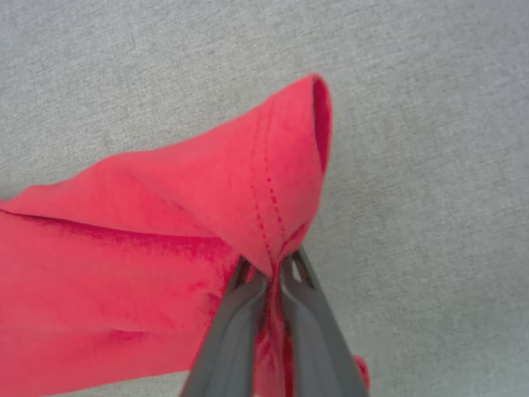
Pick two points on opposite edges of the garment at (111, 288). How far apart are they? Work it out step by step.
Actual span ≈ 12.6 cm
Endpoints: (76, 175), (139, 376)
Span in pixels = √((139 - 76)² + (376 - 175)²) = 211 px
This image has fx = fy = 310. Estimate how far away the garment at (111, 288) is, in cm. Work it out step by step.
Depth = focal length × actual span / span in pixels = 310 × 12.6 / 211 = 18.5 cm
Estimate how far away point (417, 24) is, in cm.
16.5
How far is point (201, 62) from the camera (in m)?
0.180
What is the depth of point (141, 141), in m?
0.184
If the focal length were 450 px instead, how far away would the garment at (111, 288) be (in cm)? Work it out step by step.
Depth = focal length × actual span / span in pixels = 450 × 12.6 / 211 = 26.9 cm
